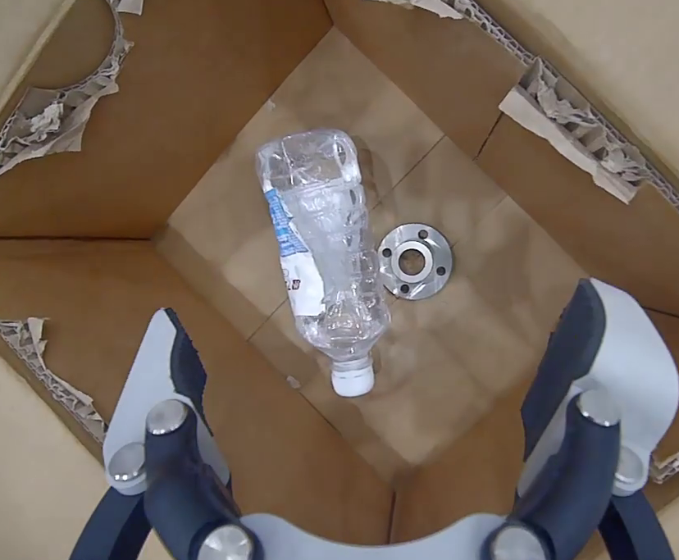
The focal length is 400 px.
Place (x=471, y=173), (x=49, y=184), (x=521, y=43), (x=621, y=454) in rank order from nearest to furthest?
(x=621, y=454)
(x=521, y=43)
(x=49, y=184)
(x=471, y=173)

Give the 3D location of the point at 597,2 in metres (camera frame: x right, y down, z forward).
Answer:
(0.078, -0.084, 0.106)

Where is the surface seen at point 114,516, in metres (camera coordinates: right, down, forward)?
(-0.043, 0.046, 0.082)

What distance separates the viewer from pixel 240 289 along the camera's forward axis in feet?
1.08

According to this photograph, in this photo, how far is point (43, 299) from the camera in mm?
219

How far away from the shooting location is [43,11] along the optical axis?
0.16 metres

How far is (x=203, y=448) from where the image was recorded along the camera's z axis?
0.282 ft

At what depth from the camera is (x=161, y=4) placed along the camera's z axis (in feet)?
0.61

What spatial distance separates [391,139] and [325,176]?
0.07m

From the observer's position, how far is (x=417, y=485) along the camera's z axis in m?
0.30

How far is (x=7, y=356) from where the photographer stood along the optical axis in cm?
19.2

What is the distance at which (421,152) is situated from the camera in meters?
0.28

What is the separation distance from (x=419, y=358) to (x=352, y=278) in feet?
0.29

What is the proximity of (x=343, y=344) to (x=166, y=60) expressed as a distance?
193mm

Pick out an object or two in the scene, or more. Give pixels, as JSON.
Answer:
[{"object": "small metal flange ring", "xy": [416, 262]}, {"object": "crushed clear plastic bottle", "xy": [322, 235]}]

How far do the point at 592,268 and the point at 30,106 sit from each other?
1.039 ft

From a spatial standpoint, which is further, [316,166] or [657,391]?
[316,166]
